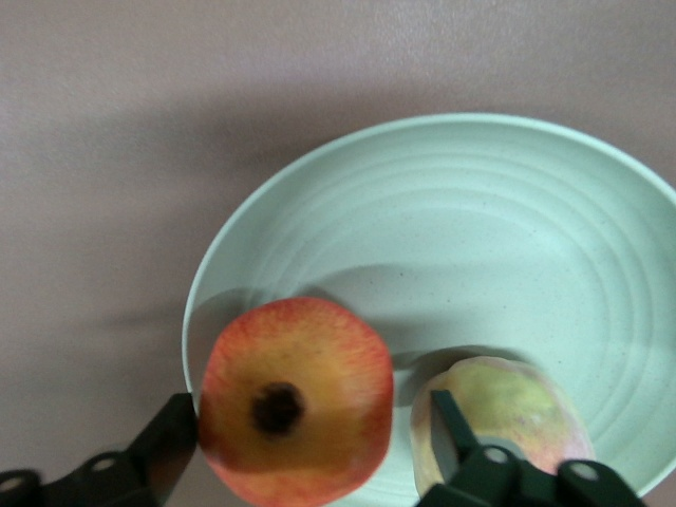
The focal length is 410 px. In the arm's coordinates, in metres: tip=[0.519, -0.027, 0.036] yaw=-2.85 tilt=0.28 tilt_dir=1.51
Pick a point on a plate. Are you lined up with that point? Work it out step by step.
Plate: at (508, 237)
Spot straight below the gripper: (313, 403)
Error right in the picture ≈ 0.077 m
Error up in the picture ≈ 0.061 m
Picture right, in the arm's axes = (cos(yaw), sin(yaw)) = (cos(-2.85), sin(-2.85)) = (-0.958, -0.287)
Picture up, in the arm's axes = (-sin(yaw), cos(yaw)) = (0.287, -0.958)
Move = error right · picture right + error up · picture up = 0.077 · (-0.958, -0.287) + 0.061 · (0.287, -0.958) = (-0.056, -0.081) m
Target = tip + move = (0.519, -0.027) + (-0.056, -0.081) = (0.463, -0.108) m
Distance to move = √((-0.056)² + (-0.081)²) = 0.098 m
Lined up (within 0.02 m)? 0.098 ≥ 0.02, so no
